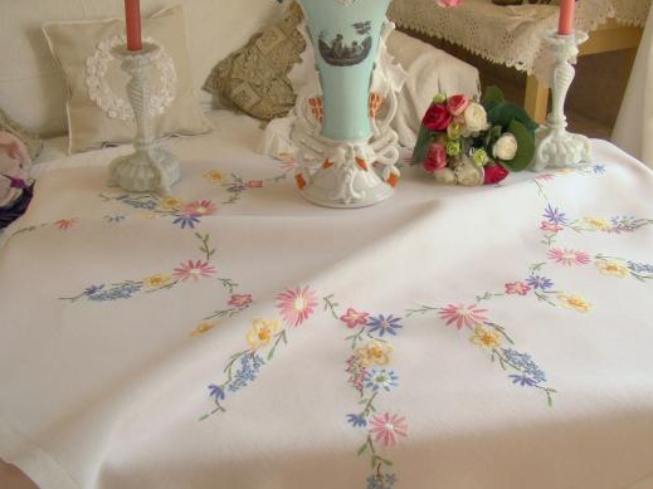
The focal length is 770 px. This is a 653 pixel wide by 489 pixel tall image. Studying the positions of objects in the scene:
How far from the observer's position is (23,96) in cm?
209

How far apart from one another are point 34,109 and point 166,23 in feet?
1.43

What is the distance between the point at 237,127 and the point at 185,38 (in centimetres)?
31

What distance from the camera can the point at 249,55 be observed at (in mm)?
2277

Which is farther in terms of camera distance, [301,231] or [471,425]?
[301,231]

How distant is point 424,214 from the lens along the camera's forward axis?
1.02m

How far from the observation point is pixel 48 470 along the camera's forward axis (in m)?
0.70

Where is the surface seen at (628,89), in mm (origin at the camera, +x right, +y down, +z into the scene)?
(856, -439, 2150)

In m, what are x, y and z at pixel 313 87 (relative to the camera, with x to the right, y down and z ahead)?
(-0.02, -0.23, 1.10)

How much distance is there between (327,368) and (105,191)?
545mm

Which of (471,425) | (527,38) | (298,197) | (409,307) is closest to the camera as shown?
(471,425)

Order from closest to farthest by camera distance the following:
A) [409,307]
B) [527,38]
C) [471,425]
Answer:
[471,425] → [409,307] → [527,38]

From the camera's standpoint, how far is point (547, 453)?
2.40 ft

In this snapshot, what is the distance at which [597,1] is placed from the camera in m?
2.09

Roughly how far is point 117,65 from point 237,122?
1.19ft

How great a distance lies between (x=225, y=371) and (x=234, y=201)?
15.4 inches

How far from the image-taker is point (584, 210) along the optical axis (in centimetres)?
111

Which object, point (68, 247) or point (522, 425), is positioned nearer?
point (522, 425)

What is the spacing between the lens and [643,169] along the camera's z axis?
1202 mm

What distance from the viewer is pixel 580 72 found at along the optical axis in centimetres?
276

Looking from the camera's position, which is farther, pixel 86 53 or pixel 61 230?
pixel 86 53

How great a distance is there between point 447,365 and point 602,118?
7.14 feet

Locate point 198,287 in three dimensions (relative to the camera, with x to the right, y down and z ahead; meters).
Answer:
(-0.16, 0.05, 0.94)
